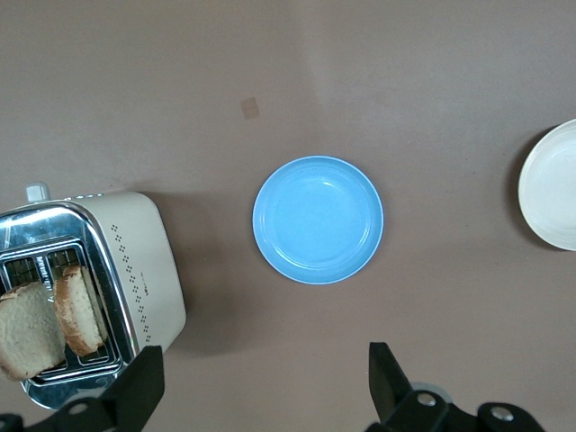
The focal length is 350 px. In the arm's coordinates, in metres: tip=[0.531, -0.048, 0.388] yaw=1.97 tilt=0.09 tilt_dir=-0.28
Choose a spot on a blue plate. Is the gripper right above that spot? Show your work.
Blue plate: pixel (319, 213)
Spot straight below the gripper: (298, 220)
Error right in the picture ≈ 0.033 m
Error up in the picture ≈ 0.010 m
Picture right, in the arm's axes = (cos(yaw), sin(yaw)) = (cos(1.97), sin(1.97)) = (-0.389, 0.921)
Picture up, in the arm's axes = (-sin(yaw), cos(yaw)) = (-0.921, -0.389)
Move = error right · picture right + error up · picture up = 0.033 · (-0.389, 0.921) + 0.010 · (-0.921, -0.389) = (-0.022, 0.027) m
Goal = tip + move = (0.531, -0.048) + (-0.022, 0.027) = (0.509, -0.021) m
Length of the move = √((-0.022)² + 0.027²) = 0.035 m
Lined up (within 0.02 m)? 0.035 ≥ 0.02, so no
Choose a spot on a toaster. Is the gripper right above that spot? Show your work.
Toaster: pixel (111, 234)
Spot straight below the gripper: (298, 220)
Error right in the picture ≈ -0.215 m
Error up in the picture ≈ 0.010 m, ignoring height (the point only appears below the landing spot because of the viewpoint)
Picture right, in the arm's axes = (cos(yaw), sin(yaw)) = (cos(1.97), sin(1.97)) = (-0.389, 0.921)
Picture up, in the arm's axes = (-sin(yaw), cos(yaw)) = (-0.921, -0.389)
Move = error right · picture right + error up · picture up = -0.215 · (-0.389, 0.921) + 0.010 · (-0.921, -0.389) = (0.074, -0.202) m
Goal = tip + move = (0.531, -0.048) + (0.074, -0.202) = (0.605, -0.250) m
Length of the move = √(0.074² + (-0.202)²) = 0.215 m
Lined up (within 0.02 m)? 0.215 ≥ 0.02, so no
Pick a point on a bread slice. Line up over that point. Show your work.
Bread slice: pixel (78, 312)
Spot straight below the gripper: (298, 220)
Error right in the picture ≈ -0.228 m
Error up in the picture ≈ -0.064 m
Picture right, in the arm's axes = (cos(yaw), sin(yaw)) = (cos(1.97), sin(1.97)) = (-0.389, 0.921)
Picture up, in the arm's axes = (-sin(yaw), cos(yaw)) = (-0.921, -0.389)
Move = error right · picture right + error up · picture up = -0.228 · (-0.389, 0.921) + (-0.064) · (-0.921, -0.389) = (0.148, -0.185) m
Goal = tip + move = (0.531, -0.048) + (0.148, -0.185) = (0.679, -0.233) m
Length of the move = √(0.148² + (-0.185)²) = 0.237 m
Lined up to begin with (within 0.02 m)? 0.237 ≥ 0.02, so no
